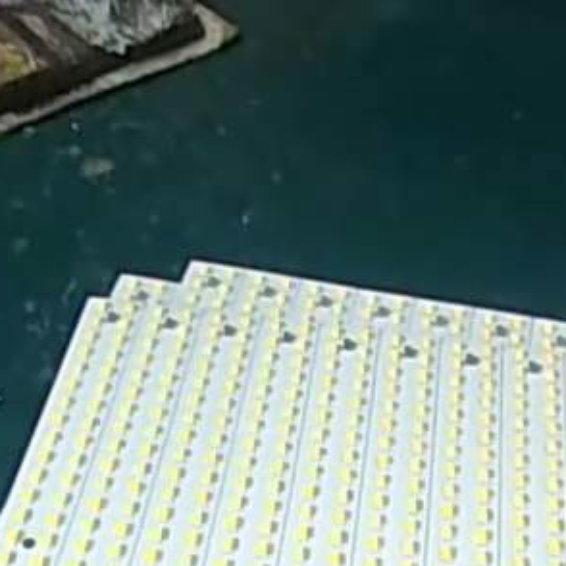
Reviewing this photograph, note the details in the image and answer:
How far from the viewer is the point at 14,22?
455mm

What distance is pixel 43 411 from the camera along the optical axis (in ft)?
1.033

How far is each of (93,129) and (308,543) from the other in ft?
0.659

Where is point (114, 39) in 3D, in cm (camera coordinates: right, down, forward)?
(-6.5, -9.3, 44.1)

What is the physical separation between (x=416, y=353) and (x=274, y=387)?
45 mm

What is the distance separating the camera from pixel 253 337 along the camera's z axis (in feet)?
1.112

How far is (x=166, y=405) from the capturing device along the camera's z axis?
317mm

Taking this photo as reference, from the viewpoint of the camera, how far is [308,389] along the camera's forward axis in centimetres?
32.4

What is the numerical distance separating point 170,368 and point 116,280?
0.148ft

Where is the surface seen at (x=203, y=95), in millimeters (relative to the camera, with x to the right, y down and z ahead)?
(-31, -71, 440)

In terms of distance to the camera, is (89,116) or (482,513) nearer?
(482,513)

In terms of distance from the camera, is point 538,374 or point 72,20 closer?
point 538,374

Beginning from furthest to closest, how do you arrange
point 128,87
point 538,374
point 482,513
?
point 128,87
point 538,374
point 482,513

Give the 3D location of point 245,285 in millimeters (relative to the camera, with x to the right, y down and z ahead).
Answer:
(-12, 1, 358)

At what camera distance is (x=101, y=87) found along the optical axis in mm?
439

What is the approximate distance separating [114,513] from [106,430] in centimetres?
2.9

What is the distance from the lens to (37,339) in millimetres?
339

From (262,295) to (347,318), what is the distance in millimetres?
28

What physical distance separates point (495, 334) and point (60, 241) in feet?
0.472

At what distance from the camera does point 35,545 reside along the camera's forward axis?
279mm

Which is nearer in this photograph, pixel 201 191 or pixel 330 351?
pixel 330 351

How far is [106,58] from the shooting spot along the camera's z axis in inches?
17.14

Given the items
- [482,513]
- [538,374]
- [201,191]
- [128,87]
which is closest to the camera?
[482,513]
